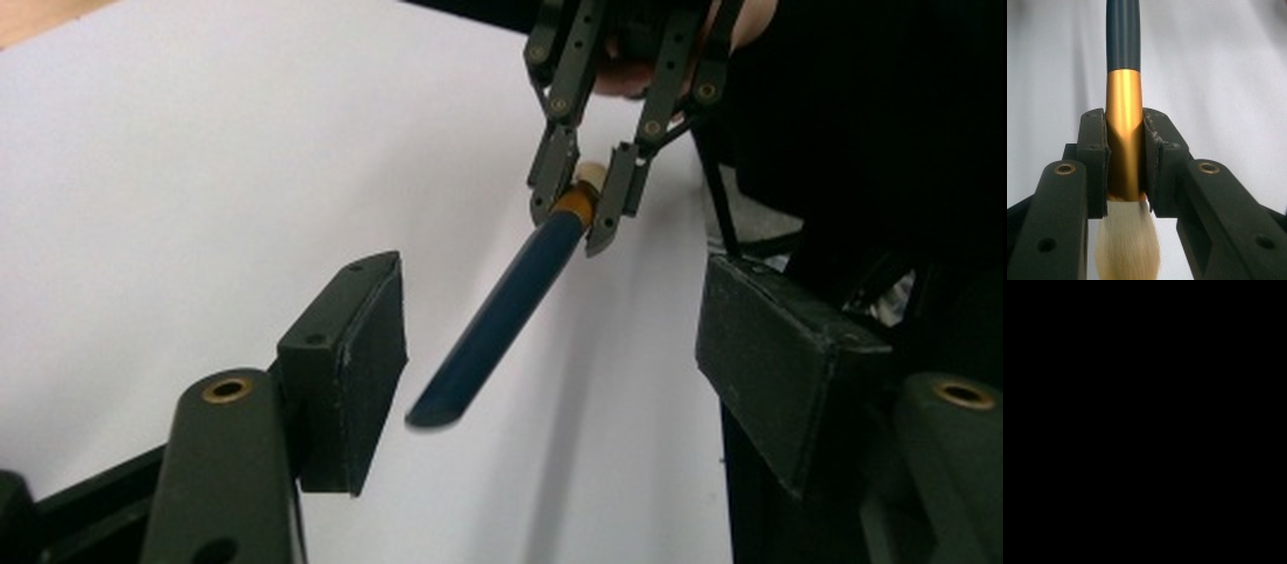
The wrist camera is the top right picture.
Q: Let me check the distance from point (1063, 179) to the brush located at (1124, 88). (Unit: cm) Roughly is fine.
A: 4 centimeters
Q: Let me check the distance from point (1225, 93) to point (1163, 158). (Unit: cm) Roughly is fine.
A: 17 centimeters
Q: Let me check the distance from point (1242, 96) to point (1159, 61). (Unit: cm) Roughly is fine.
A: 8 centimeters
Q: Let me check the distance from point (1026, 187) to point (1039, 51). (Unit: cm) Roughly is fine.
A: 14 centimeters
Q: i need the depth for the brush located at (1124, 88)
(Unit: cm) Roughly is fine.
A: 9 centimeters or so.
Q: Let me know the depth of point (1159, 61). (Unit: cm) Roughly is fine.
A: That's 24 centimeters.
